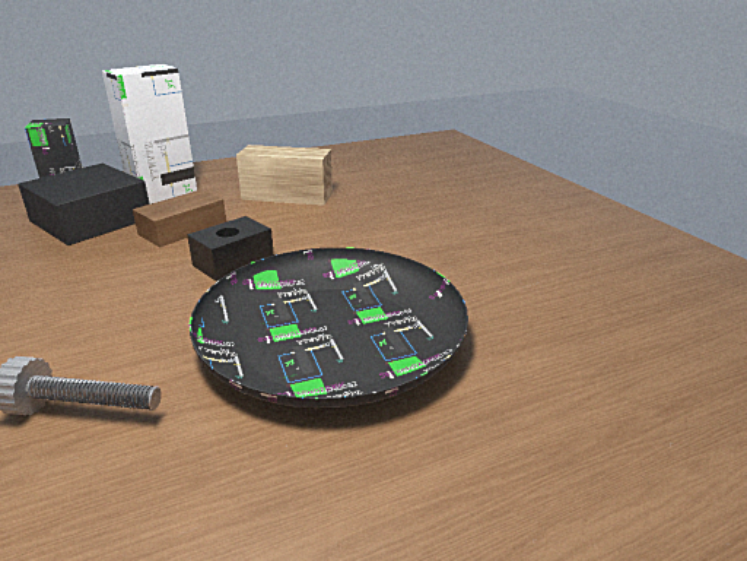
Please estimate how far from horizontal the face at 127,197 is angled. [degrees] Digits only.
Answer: 90
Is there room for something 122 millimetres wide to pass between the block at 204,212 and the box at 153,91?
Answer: no
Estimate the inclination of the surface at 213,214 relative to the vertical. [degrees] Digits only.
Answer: 0
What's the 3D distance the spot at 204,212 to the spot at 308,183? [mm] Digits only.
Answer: 136
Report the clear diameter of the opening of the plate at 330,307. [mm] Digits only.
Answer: 217
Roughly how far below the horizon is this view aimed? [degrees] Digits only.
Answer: 29
